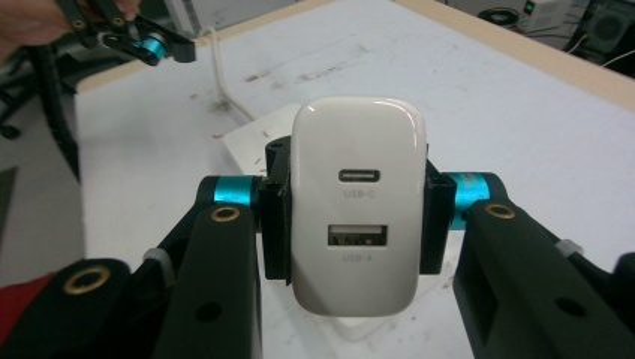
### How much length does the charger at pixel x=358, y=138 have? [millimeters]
57 millimeters

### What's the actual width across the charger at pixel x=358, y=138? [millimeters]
33 millimeters

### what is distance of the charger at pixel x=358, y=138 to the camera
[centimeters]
8.1 centimeters

